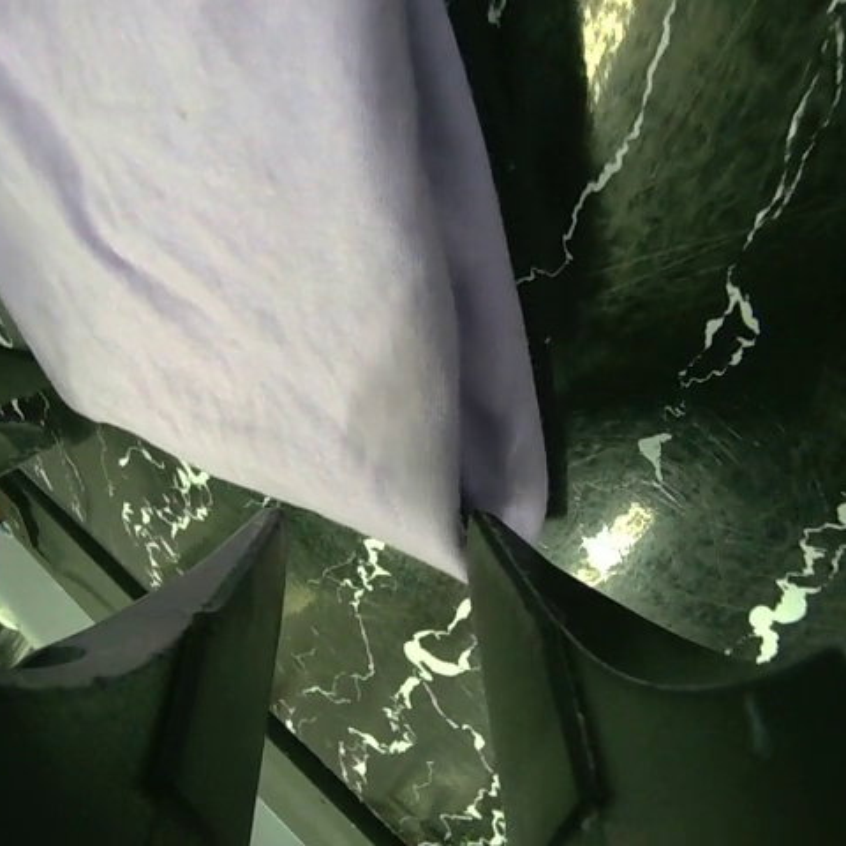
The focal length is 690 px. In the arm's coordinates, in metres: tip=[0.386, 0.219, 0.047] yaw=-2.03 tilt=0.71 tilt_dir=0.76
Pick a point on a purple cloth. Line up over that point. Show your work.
Purple cloth: pixel (228, 201)
Spot straight below the gripper: (414, 485)
Error right in the picture ≈ -0.053 m
Error up in the picture ≈ 0.054 m
Picture right, in the arm's axes = (cos(yaw), sin(yaw)) = (cos(-2.03), sin(-2.03)) = (-0.443, -0.896)
Picture up, in the arm's axes = (-sin(yaw), cos(yaw)) = (0.896, -0.443)
Move = error right × picture right + error up × picture up = -0.053 × (-0.443, -0.896) + 0.054 × (0.896, -0.443) = (0.072, 0.024) m
Goal = tip + move = (0.386, 0.219) + (0.072, 0.024) = (0.458, 0.243) m
Length of the move = √(0.072² + 0.024²) = 0.076 m
Lined up to begin with (within 0.02 m)? 0.076 ≥ 0.02, so no
